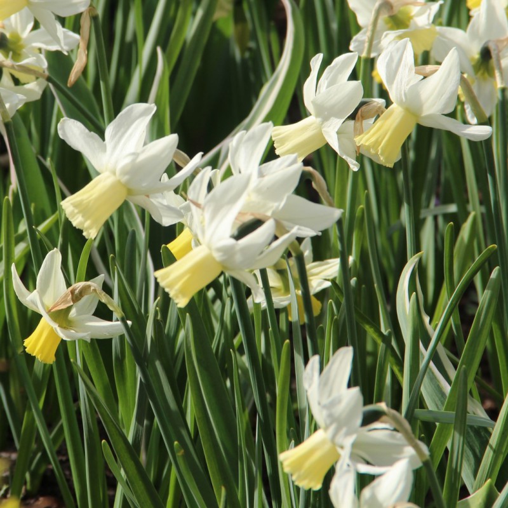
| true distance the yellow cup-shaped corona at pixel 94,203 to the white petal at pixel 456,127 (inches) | 6.1 |
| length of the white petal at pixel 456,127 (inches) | 1.2 |
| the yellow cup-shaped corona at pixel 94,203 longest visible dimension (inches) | 1.0 |
